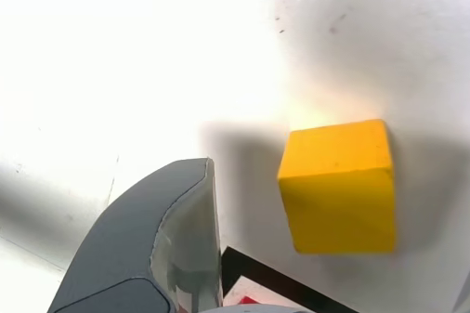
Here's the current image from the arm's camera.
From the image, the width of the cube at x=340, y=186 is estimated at 1.6 inches.
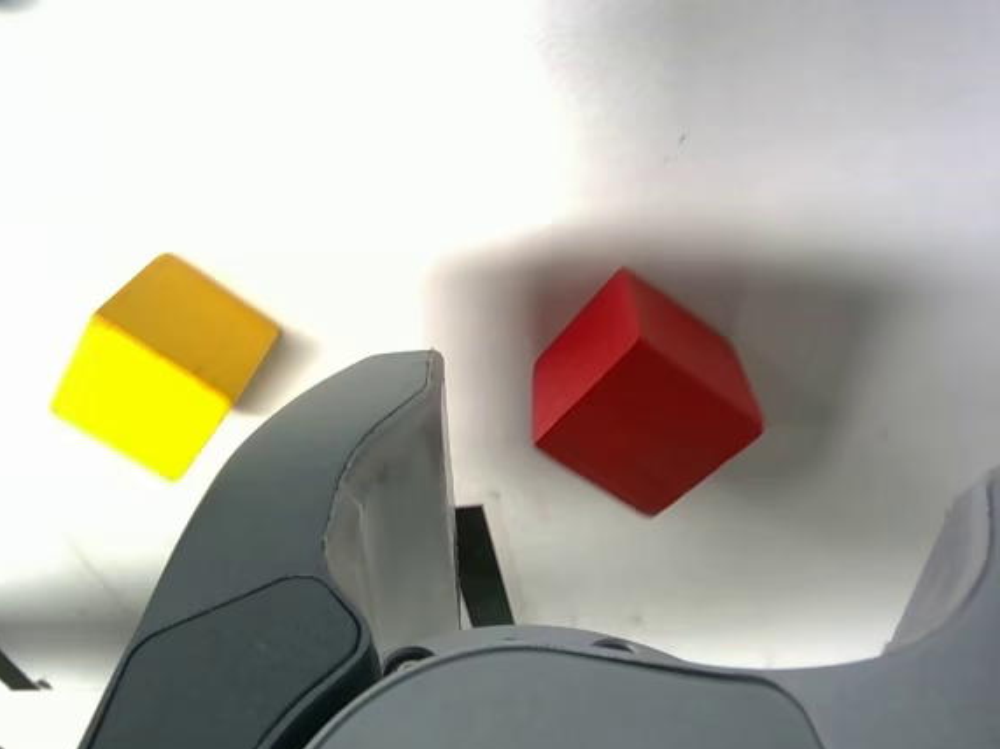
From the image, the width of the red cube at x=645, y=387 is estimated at 2.2 inches.
